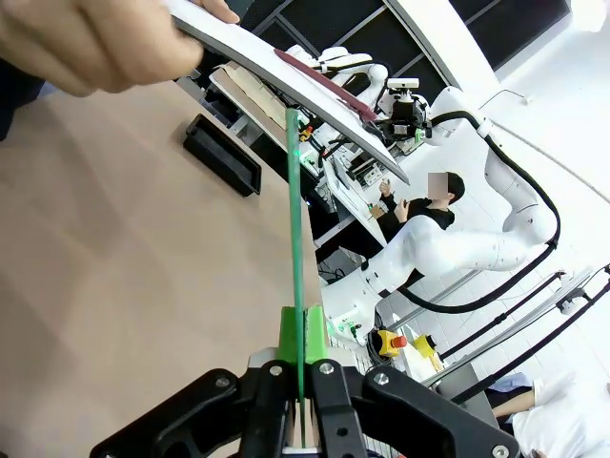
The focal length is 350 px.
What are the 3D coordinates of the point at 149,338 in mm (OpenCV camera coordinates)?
(-149, 99, 298)

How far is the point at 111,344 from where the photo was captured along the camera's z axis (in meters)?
0.260

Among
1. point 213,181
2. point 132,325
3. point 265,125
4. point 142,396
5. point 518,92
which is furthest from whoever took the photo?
point 518,92

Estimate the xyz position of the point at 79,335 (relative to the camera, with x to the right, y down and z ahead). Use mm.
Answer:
(-188, 85, 238)

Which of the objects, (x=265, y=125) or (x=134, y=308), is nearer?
(x=134, y=308)

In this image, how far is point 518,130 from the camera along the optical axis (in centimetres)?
346.4

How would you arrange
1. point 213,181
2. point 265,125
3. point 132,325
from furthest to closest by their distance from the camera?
point 265,125
point 213,181
point 132,325

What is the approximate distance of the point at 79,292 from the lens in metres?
0.263

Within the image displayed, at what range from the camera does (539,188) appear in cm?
77.3

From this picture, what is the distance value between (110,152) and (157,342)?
275 millimetres

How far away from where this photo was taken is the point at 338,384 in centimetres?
9.9

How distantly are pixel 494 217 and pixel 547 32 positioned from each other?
3344 mm

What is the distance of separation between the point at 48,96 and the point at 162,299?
33.3 centimetres

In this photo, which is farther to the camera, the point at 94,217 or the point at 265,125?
the point at 265,125

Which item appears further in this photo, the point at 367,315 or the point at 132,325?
the point at 367,315

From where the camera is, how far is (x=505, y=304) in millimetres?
2597

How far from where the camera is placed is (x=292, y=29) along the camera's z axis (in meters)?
3.860

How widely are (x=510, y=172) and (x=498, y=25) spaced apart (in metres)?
4.510

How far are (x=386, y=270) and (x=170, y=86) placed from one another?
71.5 cm

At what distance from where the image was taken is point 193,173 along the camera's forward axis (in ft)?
1.879

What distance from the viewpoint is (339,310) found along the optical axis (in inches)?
36.44

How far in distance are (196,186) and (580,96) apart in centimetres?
437.3

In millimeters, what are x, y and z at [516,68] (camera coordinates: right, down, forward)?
(3069, -2408, 3942)
